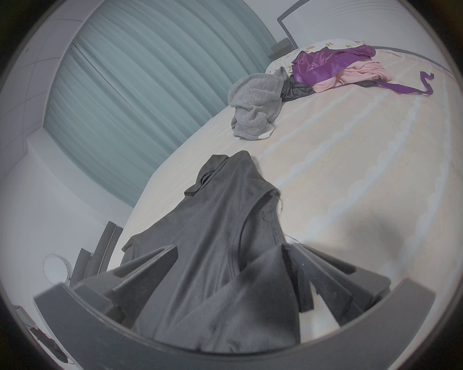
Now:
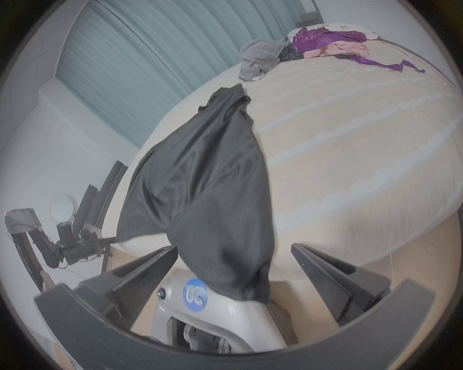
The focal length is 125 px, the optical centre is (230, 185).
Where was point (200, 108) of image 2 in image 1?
[189, 194]
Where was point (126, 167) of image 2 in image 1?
[120, 228]
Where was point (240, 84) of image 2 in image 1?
[245, 152]
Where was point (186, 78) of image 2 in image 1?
[170, 132]
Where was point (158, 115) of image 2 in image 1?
[147, 173]
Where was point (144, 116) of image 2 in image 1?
[133, 174]
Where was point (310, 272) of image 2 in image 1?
on the gripper
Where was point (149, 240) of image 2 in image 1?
out of view
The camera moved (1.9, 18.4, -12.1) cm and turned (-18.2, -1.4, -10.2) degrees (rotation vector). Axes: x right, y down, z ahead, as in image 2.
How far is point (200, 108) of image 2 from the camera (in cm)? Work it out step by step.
In image 1: (189, 194)
Lens distortion: too large to triangulate
Depth ≈ 39.6 cm
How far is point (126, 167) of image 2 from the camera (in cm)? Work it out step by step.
In image 1: (120, 228)
Lens distortion: too large to triangulate
Depth ≈ 190.5 cm
